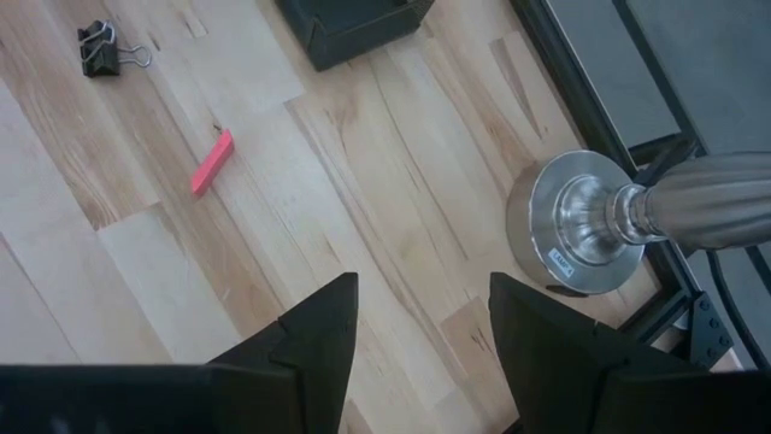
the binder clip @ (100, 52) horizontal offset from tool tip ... Left: 0.20 m.
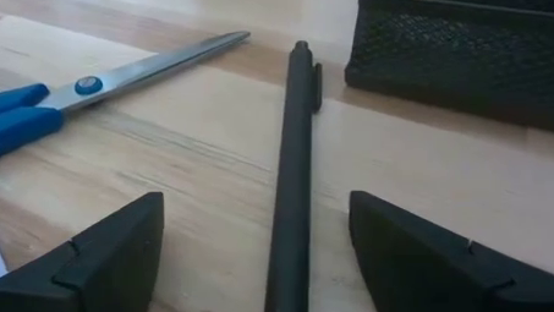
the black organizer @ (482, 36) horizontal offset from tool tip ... Right: 0.08 m.
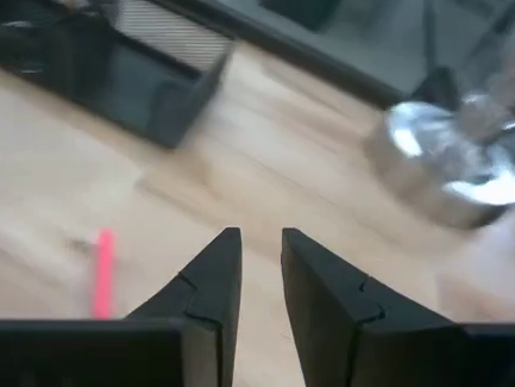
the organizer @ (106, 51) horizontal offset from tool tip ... Left: 0.11 m.
